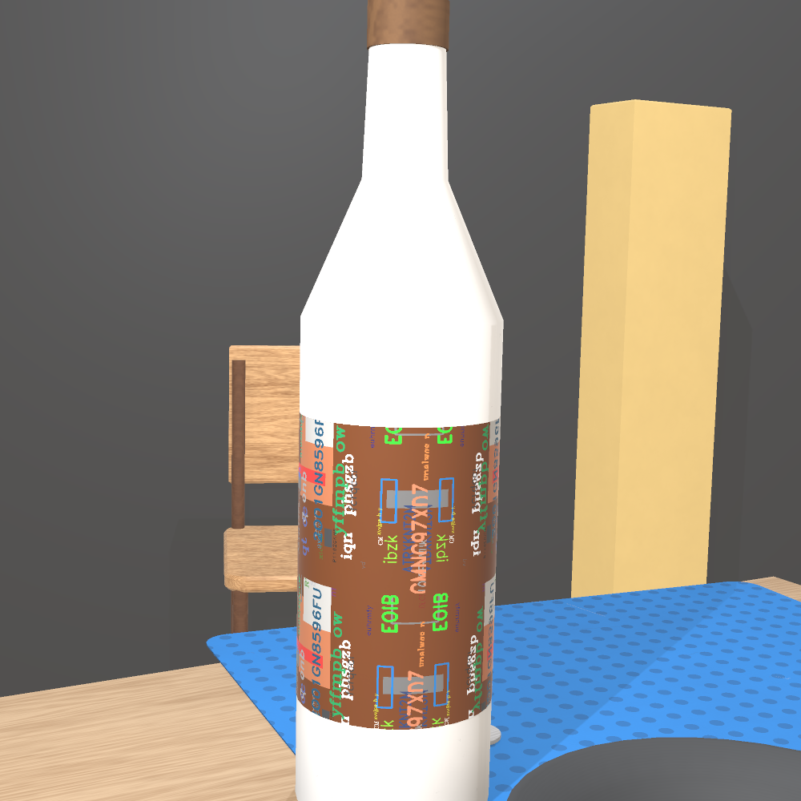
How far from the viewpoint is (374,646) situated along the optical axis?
1.468ft

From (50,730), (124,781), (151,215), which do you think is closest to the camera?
(124,781)

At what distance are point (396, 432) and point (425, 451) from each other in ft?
0.040

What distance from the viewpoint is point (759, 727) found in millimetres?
565

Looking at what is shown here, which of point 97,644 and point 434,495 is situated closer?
point 434,495

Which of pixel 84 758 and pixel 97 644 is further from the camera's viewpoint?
pixel 97 644

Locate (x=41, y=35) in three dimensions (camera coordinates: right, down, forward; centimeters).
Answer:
(-76.1, -77.3, 265.2)

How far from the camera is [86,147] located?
8.839 ft

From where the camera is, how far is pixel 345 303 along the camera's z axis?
0.440 metres

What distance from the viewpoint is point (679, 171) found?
2615 mm

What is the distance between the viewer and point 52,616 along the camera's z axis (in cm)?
281.4

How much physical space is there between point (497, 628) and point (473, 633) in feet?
0.813

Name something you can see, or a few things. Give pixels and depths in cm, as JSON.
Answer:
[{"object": "bottle", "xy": [399, 458], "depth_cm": 43.8}]

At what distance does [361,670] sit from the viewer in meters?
0.450

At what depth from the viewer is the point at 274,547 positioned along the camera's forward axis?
8.245 feet

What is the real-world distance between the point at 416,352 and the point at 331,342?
3.1cm

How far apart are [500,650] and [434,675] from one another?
0.219m

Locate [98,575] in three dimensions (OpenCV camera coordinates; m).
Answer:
(-0.680, 0.394, 2.817)
